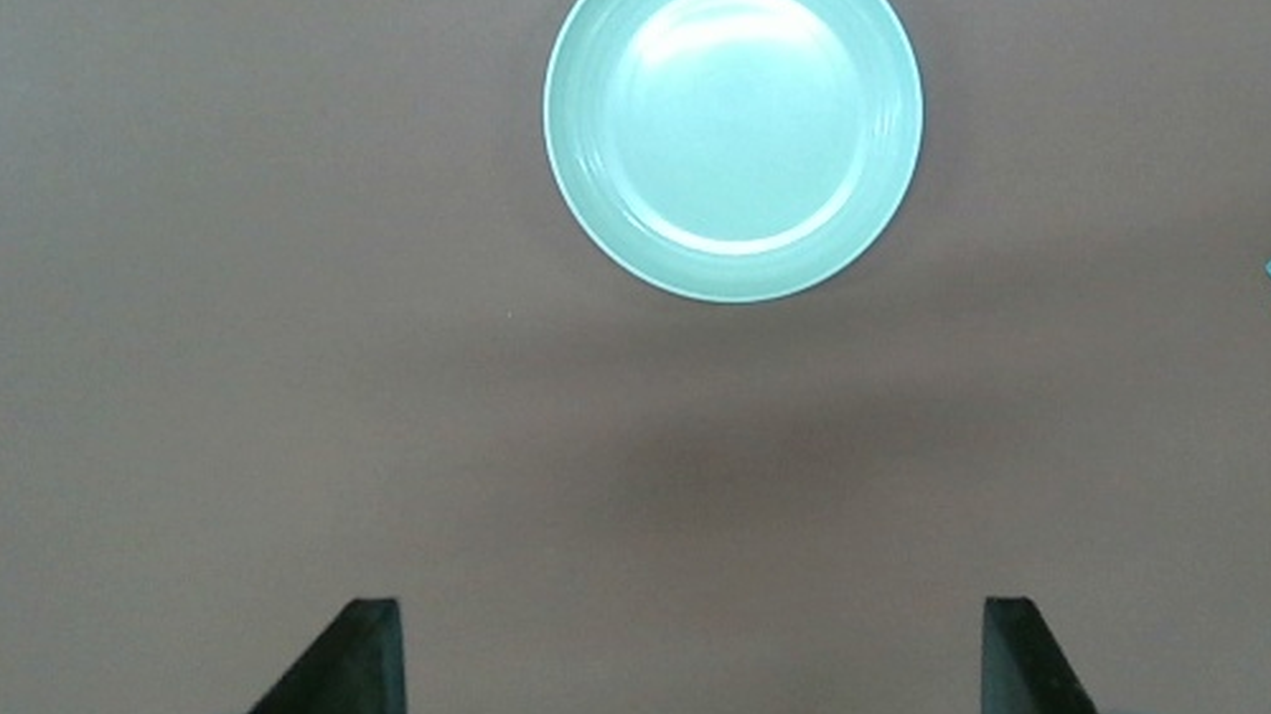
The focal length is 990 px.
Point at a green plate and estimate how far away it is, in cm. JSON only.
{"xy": [735, 107], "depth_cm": 53.1}
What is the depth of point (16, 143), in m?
0.538
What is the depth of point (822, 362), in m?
0.558
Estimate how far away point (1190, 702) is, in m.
0.593
